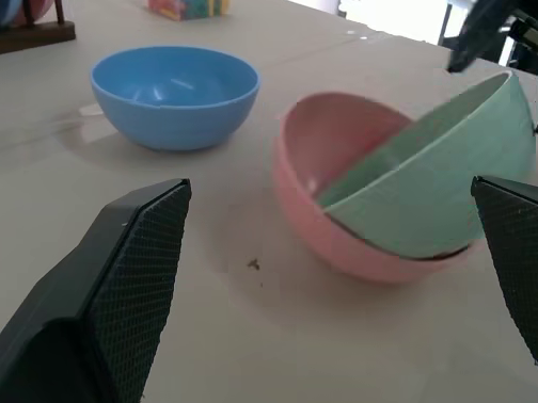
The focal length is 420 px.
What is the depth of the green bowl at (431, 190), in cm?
20.5
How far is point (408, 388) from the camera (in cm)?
19.5
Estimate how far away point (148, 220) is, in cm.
7.7
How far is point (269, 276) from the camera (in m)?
0.24
